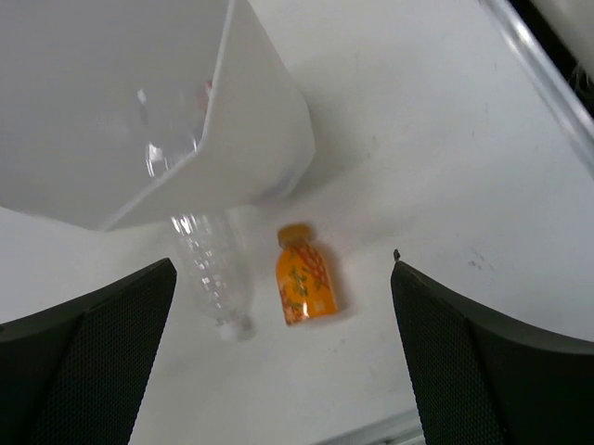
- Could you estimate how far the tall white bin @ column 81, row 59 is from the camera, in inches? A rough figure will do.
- 12 inches
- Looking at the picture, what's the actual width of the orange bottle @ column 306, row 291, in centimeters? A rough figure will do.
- 6 centimeters
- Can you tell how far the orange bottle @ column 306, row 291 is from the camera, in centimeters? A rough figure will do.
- 41 centimeters
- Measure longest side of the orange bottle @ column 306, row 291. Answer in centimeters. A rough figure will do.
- 11 centimeters
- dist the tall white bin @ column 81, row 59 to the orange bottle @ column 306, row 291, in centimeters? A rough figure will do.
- 31 centimeters
